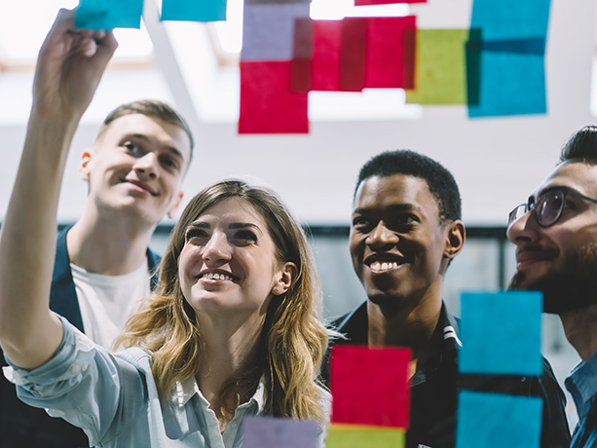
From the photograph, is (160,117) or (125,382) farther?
(160,117)

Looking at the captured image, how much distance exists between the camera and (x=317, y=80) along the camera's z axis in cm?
88

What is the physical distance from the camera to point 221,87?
238 cm

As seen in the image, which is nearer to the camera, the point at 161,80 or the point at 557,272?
the point at 557,272

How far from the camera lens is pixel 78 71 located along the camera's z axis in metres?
0.87

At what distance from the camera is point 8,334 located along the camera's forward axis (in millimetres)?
871

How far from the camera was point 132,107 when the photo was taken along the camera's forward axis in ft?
5.07

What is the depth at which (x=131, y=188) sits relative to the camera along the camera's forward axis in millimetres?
1435

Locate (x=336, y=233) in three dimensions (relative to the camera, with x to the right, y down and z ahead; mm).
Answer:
(164, 40, 3145)

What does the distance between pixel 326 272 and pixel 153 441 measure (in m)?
2.20

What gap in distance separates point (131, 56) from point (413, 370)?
1518 millimetres

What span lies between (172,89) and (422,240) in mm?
1411

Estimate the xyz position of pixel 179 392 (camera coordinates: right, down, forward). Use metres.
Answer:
(-0.19, 0.27, 1.16)

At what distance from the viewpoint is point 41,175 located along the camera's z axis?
0.85 meters

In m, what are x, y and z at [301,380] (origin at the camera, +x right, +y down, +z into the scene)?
(0.00, 0.26, 1.22)

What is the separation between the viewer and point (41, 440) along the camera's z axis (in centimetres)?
131

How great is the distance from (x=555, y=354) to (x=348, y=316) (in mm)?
2247

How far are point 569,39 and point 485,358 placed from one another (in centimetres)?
133

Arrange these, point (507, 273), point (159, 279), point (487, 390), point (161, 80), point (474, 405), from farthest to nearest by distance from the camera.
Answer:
point (507, 273)
point (161, 80)
point (159, 279)
point (487, 390)
point (474, 405)

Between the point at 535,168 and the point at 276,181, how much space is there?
0.95 m

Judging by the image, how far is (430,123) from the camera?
249 centimetres

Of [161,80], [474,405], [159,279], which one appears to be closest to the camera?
[474,405]

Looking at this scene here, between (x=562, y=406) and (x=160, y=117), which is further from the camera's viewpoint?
(x=160, y=117)
